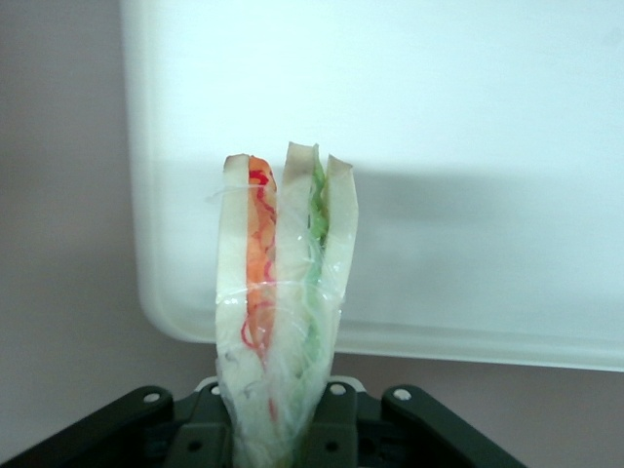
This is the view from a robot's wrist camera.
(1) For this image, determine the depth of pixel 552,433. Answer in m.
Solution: ~0.292 metres
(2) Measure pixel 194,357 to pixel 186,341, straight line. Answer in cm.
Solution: ~1.4 centimetres
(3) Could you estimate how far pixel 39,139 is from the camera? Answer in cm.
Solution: ~22.3 centimetres
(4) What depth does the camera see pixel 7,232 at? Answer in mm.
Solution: ~241 millimetres
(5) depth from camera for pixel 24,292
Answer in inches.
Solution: ~10.0 inches
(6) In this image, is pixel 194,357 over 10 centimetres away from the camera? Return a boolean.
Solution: true
